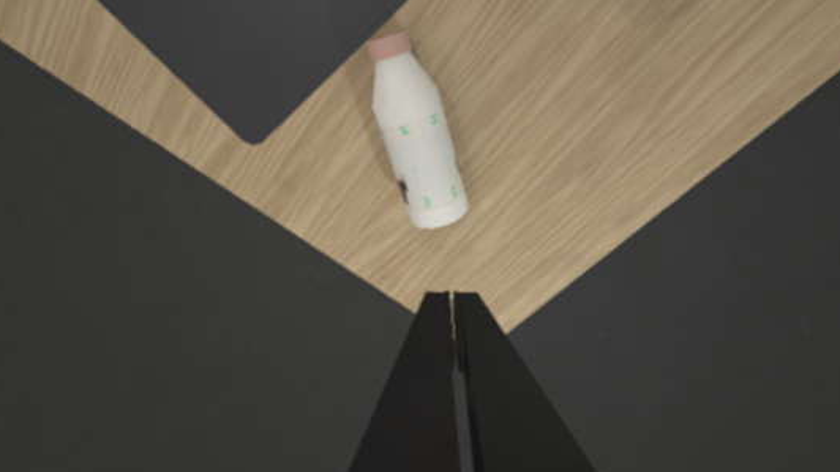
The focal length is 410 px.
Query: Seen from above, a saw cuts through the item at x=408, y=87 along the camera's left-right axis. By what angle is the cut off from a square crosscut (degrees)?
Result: 21
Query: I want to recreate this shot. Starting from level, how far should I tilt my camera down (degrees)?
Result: 59
